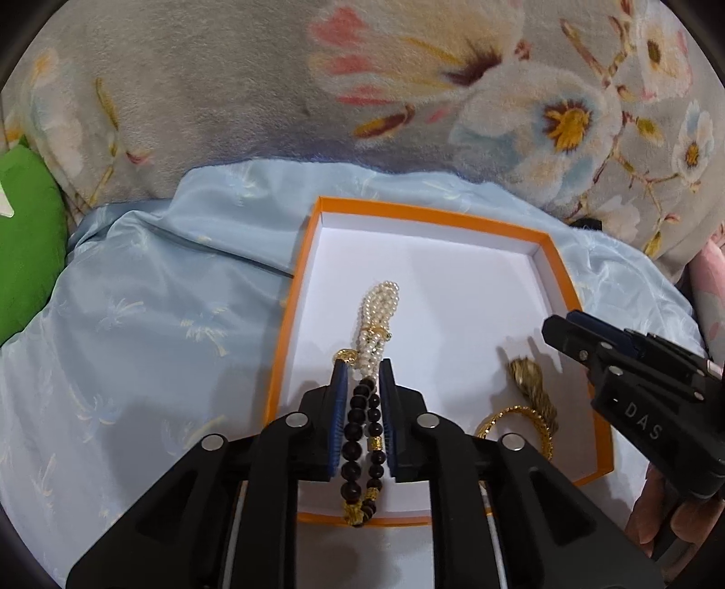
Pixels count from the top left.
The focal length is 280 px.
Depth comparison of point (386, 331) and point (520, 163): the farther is point (520, 163).
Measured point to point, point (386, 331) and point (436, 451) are 10.9 cm apart.
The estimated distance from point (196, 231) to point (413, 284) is 17.8 cm.
